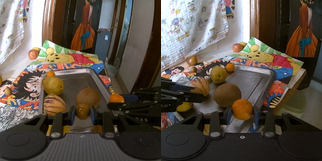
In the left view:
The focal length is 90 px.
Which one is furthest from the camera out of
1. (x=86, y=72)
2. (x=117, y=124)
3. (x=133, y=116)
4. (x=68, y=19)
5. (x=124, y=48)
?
(x=124, y=48)

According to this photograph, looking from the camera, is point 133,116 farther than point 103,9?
No

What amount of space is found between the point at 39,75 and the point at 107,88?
10.30 inches

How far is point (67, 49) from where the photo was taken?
0.61 meters

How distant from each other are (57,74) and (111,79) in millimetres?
1485

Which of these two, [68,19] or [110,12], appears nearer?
[68,19]

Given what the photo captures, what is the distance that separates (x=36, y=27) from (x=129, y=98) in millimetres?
655

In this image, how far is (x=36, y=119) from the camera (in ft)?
0.26

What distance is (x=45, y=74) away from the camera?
33.5cm

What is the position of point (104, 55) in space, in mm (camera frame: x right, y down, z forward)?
(543, -554, 1957)

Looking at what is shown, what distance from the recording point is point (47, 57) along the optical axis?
0.52m

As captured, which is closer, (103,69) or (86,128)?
(86,128)

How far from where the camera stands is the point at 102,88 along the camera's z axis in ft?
0.94

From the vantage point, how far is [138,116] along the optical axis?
110mm

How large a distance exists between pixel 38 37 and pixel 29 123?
0.62 m

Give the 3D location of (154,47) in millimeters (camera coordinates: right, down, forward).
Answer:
(668, -321, 601)

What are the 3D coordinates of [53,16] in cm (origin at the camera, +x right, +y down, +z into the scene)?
(-17.5, -41.5, 46.3)

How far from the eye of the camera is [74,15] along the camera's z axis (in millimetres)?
726

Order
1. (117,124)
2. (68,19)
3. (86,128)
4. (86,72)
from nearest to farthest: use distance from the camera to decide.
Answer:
(117,124) < (86,128) < (86,72) < (68,19)

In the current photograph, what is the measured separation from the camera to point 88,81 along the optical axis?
329 mm

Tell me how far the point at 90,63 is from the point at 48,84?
0.796 ft

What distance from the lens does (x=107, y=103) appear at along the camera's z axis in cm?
24.5

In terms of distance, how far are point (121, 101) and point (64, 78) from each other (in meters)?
0.22
